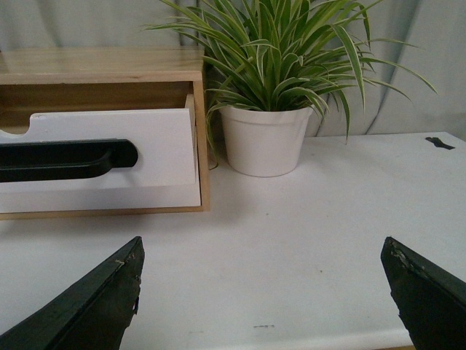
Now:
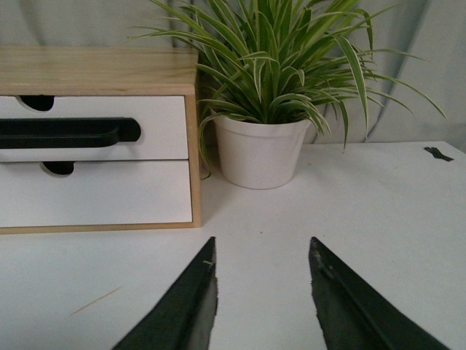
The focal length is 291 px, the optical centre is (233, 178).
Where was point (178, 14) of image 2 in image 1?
[185, 11]
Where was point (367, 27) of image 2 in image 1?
[363, 18]
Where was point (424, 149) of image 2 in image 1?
[426, 139]
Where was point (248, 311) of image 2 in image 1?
[256, 282]
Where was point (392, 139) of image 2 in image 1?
[393, 130]
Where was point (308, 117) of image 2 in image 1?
[309, 104]
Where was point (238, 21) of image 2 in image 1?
[241, 18]
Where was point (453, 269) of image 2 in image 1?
[454, 244]
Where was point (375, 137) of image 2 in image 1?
[376, 129]
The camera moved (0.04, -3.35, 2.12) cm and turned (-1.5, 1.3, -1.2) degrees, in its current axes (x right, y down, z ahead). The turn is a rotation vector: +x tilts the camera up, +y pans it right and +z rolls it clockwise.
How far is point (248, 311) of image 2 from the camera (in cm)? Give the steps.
Match in image 1: (256, 282)
Lens distortion: small
Corrected for the turn = (256, 282) rotated by (1.5, -1.3, 1.2) degrees = (247, 274)
Shift in y = 274 - 311 = -37 px
Pixels from centre = 274 - 178 = 96 px
Depth = (focal length * move down - pixels from centre * move ahead) / shift = (291 * (-3.35) - 96 * 2.12) / (-37) = (-974.85 - 203.52) / (-37) = -1178.37 / (-37) = 31.8 cm
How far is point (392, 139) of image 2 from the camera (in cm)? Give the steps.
Match in image 1: (393, 130)
Lens distortion: small
Corrected for the turn = (393, 130) rotated by (1.5, -1.3, 1.2) degrees = (386, 126)
Shift in y = 126 - 139 = -13 px
Pixels from centre = 126 - 178 = -52 px
Depth = (focal length * move down - pixels from centre * move ahead) / shift = (291 * (-3.35) - (-52) * 2.12) / (-13) = (-974.85 - (-110.24)) / (-13) = -864.61 / (-13) = 66.5 cm
